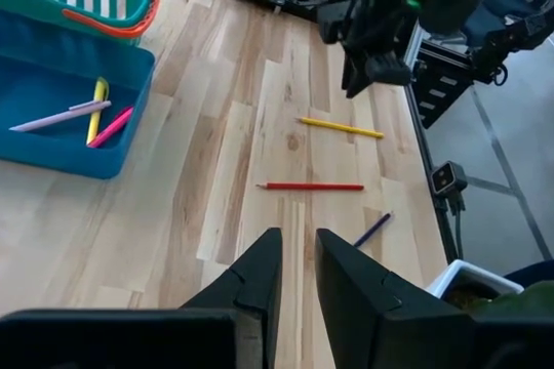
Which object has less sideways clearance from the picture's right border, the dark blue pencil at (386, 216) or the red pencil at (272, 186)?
The dark blue pencil
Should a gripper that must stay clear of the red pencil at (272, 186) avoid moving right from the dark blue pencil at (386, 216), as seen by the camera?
No
